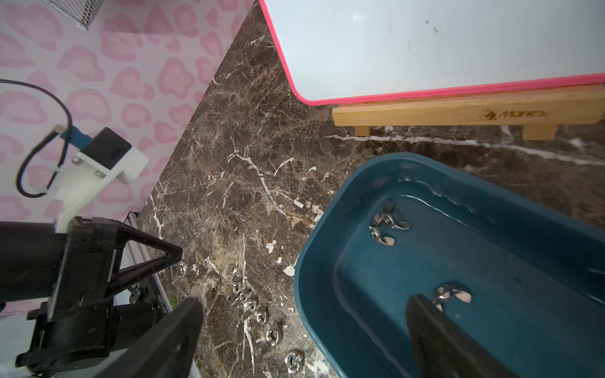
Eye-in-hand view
Along the image's vertical axis, the wooden stand near (538, 109) is displaced from the whiteboard near (360, 50) in this direction: down.
Moving the wooden stand near (538, 109) over to the whiteboard near (360, 50) requires a horizontal shift in the frame to the left.
